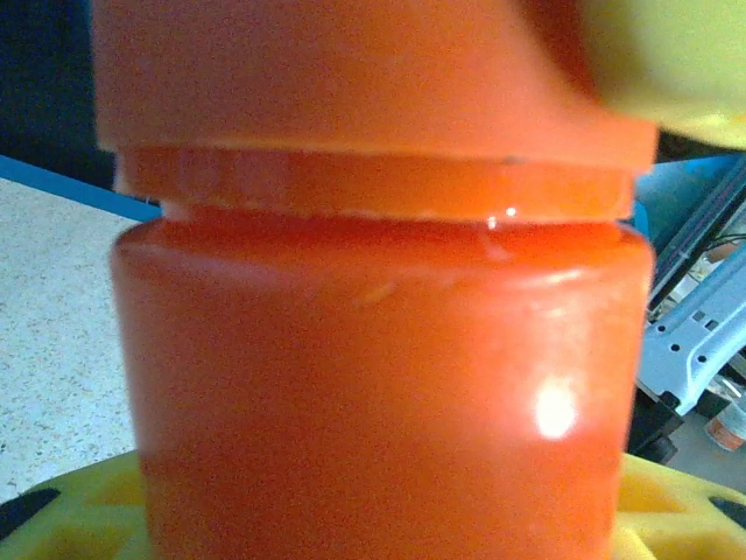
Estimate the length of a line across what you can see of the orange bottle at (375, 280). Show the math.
Physical span ≈ 6.0 cm
Edges: (114, 280), (647, 280)
Apparent span = 647 − 114 = 533 px
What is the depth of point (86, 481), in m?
0.065
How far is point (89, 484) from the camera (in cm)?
6.5
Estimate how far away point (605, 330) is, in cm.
4.7
